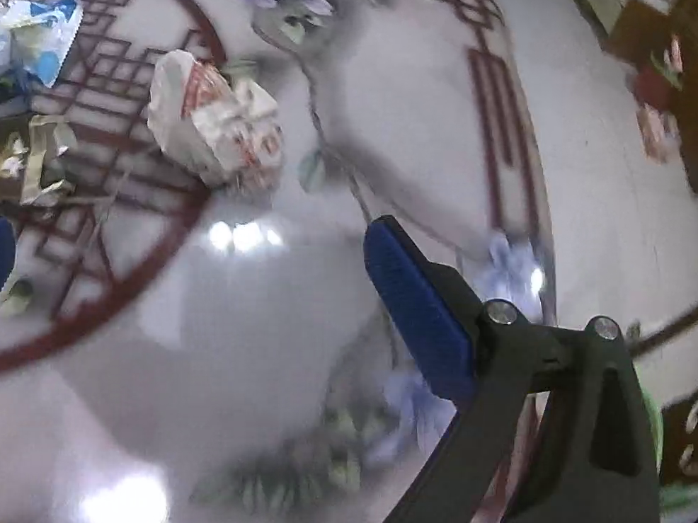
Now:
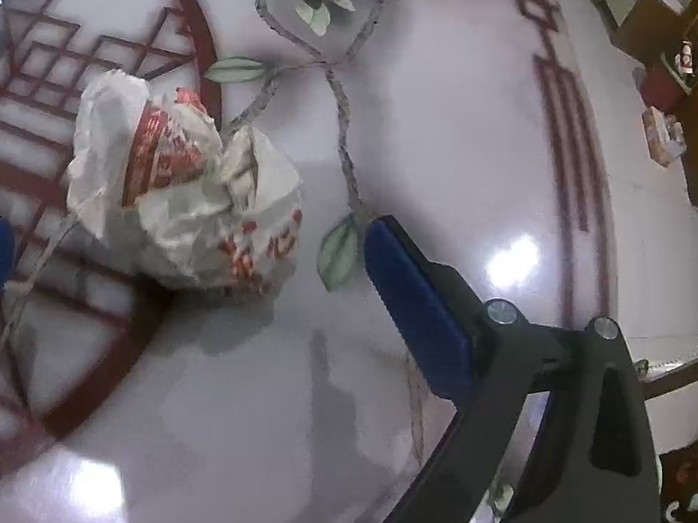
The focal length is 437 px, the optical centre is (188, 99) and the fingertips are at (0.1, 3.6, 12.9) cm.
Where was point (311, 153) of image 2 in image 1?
[291, 113]
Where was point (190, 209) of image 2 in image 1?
[219, 115]
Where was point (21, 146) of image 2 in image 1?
[99, 116]
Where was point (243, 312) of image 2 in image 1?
[253, 204]
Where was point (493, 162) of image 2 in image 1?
[427, 119]
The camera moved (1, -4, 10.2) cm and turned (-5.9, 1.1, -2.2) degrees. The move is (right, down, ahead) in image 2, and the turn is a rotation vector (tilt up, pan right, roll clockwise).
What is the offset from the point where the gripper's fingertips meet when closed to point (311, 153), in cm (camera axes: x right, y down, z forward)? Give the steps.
In image 1: (291, 113)
Lens distortion: small
With the camera's turn undone = (291, 113) rotated by (5.9, -1.1, 2.2) degrees = (283, 72)
Disparity in y = 72 − 153 = -81 px
Pixels from centre = 72 − 99 = -27 px
Depth = (focal length × move down − pixels from centre × move ahead) ÷ disparity = (437 × (-4) − (-27) × 10.2) ÷ (-81) = (-1748 − (-275.4)) ÷ (-81) = -1472.6 ÷ (-81) = 18.2 cm
Right of the camera ≈ 5.3 cm
Down from the camera ≈ 2.3 cm
Offset = (right, down, depth) − fingertips = (5.3, 2.3, 18.2) − (0.1, 3.6, 12.9) = (5.2, -1.3, 5.3) cm
Between the fingers? no
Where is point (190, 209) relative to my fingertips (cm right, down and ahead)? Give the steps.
In image 1: (219, 115)
Lens distortion: small
With the camera's turn undone = (219, 115) rotated by (5.9, -1.1, 2.2) degrees = (211, 71)
Disparity in y = 71 − 209 = -138 px
Pixels from centre = 71 − 99 = -28 px
Depth = (focal length × move down − pixels from centre × move ahead) ÷ disparity = (437 × (-4) − (-28) × 10.2) ÷ (-138) = (-1748 − (-285.6)) ÷ (-138) = -1462.4 ÷ (-138) = 10.6 cm
Right of the camera = (x − centre x) × depth ÷ focal length = (190 − 188) × 10.6 ÷ 437 = 0.0 cm
Down from the camera = (y − centre y) × depth ÷ focal length = (209 − 99) × 10.6 ÷ 437 = 2.7 cm
Offset = (right, down, depth) − fingertips = (0.0, 2.7, 10.6) − (0.1, 3.6, 12.9) = (-0.1, -0.9, -2.3) cm
Between the fingers? maybe
